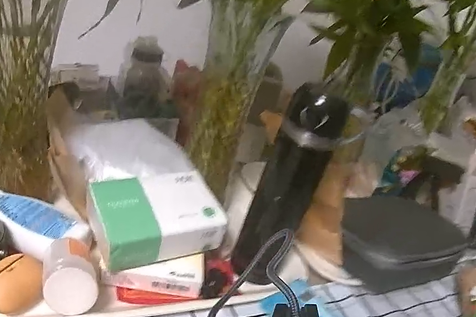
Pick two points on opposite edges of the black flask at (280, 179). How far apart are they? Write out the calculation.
Physical size: about 5.8 cm
Endpoints: (263, 173), (314, 192)
Size in the image = sqrt((314 - 263)^2 + (192 - 173)^2) = 54 px
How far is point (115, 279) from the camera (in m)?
0.395
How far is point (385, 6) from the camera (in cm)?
52.0
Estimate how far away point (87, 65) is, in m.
0.773
